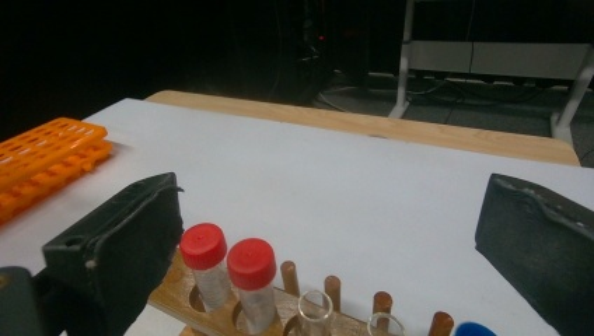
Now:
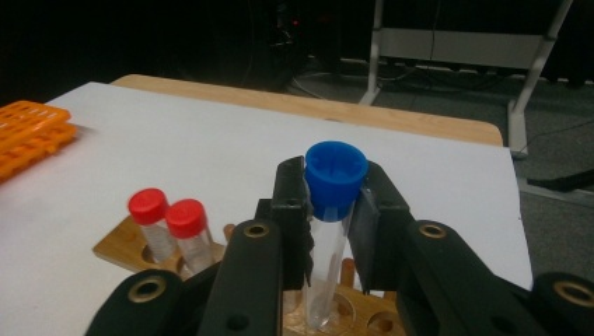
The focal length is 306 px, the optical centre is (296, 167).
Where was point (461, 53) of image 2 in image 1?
[497, 65]
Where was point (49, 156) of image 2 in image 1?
[85, 173]
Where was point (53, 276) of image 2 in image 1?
hidden
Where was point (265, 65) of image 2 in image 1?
[292, 80]
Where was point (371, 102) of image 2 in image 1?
[401, 116]
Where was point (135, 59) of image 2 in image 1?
[166, 76]
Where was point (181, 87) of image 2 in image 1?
[215, 103]
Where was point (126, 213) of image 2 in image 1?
hidden
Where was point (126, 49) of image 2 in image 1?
[158, 67]
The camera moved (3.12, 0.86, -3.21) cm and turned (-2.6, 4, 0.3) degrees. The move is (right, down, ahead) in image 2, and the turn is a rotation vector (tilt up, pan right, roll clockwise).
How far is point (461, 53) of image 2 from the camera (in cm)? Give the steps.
Same point in image 1: (497, 65)
Lens distortion: small
Corrected for the turn = (497, 65) rotated by (2.6, -4, -0.3) degrees = (470, 53)
Parallax in x = 470 - 461 = 9 px, too small to triangulate
Depth by eye ≈ 153.5 cm
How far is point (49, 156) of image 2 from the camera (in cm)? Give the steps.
Same point in image 1: (85, 173)
Lens distortion: small
Corrected for the turn = (85, 173) rotated by (2.6, -4, -0.3) degrees = (52, 160)
Parallax in y = 160 - 156 = 4 px, too small to triangulate
Depth by eye ≈ 44.9 cm
